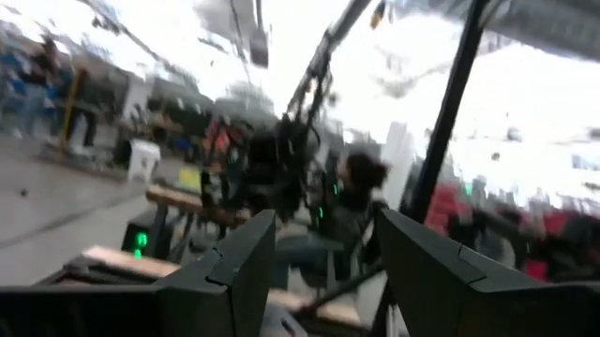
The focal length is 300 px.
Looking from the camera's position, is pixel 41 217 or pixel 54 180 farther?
pixel 54 180

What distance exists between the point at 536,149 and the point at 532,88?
0.782 meters

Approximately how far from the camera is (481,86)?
3.895 meters

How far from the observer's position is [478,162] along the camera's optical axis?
4.063 m

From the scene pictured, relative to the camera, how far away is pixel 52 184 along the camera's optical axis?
3821mm

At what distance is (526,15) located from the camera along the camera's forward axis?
3149 mm

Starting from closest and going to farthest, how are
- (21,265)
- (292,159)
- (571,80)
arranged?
(292,159) → (21,265) → (571,80)

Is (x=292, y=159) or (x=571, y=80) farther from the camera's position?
(x=571, y=80)

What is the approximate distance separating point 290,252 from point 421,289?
189.3 cm

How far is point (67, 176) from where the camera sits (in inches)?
170.59

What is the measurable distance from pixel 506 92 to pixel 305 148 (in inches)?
169.40

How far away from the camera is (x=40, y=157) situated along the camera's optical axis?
4.835m

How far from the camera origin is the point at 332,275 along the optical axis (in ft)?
5.814

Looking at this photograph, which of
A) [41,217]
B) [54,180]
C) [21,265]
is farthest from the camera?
[54,180]

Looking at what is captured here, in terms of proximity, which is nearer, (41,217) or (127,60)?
(41,217)

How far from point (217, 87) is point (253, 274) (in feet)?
17.042

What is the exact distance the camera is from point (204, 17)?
181.37 inches

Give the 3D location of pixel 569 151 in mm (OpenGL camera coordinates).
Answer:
(3310, 244, -3708)

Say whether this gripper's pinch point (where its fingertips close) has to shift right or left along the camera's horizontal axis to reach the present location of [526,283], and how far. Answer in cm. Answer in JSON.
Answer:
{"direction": "right", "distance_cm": 3.4}

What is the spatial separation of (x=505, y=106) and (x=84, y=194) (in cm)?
552.6

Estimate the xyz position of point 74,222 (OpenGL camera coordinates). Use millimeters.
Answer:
(-2277, -516, -3006)

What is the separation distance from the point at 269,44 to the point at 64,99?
3.431 meters

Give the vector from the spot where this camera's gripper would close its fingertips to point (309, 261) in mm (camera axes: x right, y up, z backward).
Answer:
(39, -543, -1768)

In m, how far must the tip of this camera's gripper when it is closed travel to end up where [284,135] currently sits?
0.352

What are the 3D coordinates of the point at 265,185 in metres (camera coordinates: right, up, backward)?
(-0.051, -0.021, -0.433)

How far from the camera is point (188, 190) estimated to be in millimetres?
1902

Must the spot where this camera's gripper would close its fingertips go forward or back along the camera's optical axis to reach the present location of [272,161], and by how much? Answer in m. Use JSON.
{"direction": "forward", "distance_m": 0.333}
